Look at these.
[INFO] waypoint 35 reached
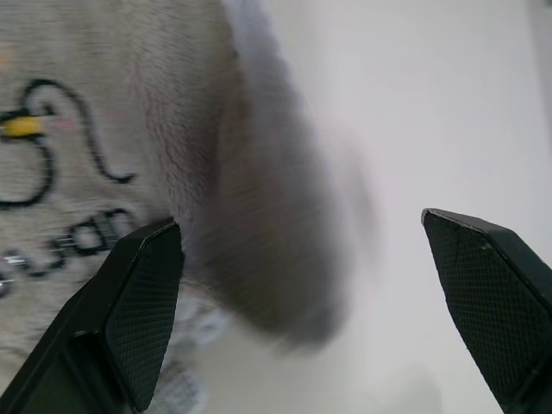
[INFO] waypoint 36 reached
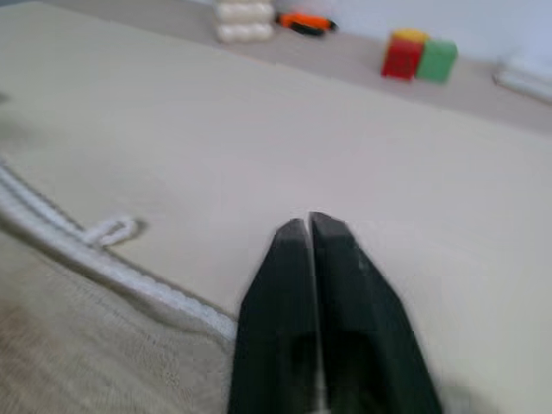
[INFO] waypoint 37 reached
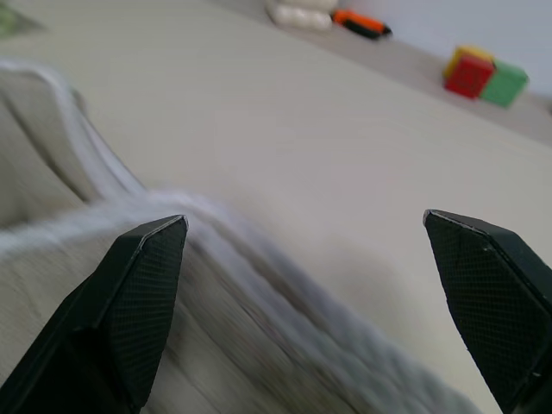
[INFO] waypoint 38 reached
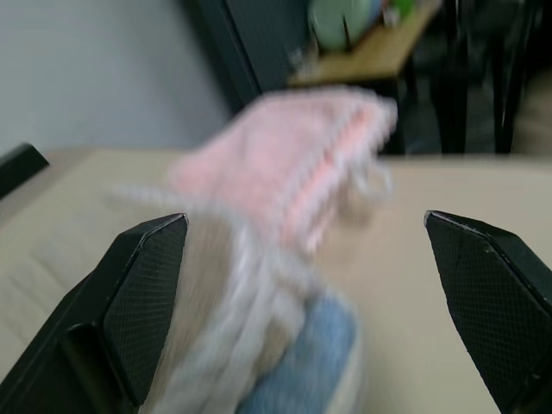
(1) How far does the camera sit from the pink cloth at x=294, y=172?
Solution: Around 20.0 cm.
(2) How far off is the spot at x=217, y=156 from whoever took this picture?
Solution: The depth is 25.3 cm.
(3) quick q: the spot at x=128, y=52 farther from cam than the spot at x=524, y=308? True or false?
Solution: true
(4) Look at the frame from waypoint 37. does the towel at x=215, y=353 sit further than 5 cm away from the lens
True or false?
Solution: true
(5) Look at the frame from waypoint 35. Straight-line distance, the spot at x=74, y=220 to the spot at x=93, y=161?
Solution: About 1.6 cm, straight-line.
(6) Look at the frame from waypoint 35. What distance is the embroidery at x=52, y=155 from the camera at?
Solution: Looks like 8.4 cm.
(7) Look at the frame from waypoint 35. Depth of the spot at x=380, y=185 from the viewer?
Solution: Depth: 16.2 cm.
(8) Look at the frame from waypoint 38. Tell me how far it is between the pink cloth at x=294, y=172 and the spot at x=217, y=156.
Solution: Straight line: 7.8 cm.
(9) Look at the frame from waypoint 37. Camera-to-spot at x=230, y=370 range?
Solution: Approximately 9.3 cm.
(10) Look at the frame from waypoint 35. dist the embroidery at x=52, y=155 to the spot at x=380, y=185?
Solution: Approximately 13.2 cm.
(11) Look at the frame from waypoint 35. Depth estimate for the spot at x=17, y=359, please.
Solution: The spot at x=17, y=359 sits about 7.8 cm away.
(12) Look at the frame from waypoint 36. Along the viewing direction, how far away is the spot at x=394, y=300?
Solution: 6.7 cm.
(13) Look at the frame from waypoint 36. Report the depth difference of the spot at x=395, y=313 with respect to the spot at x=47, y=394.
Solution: Around -8.5 cm, I think.
